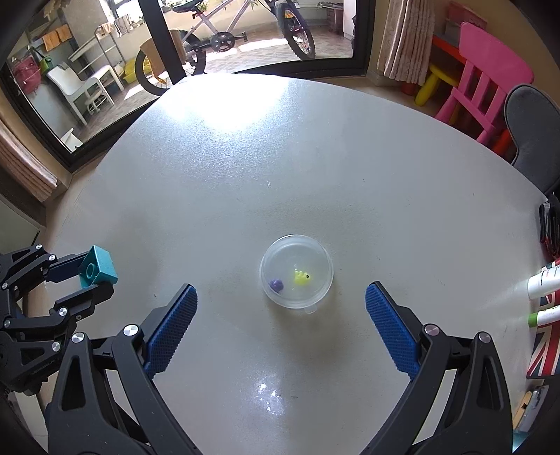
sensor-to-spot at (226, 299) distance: 175 mm.
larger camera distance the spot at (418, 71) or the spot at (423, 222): The spot at (418, 71).
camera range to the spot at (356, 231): 188 mm.
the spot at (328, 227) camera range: 193 mm.
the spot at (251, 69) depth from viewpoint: 1014 mm.
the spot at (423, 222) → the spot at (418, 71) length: 1153 mm.
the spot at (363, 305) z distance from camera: 160 mm.
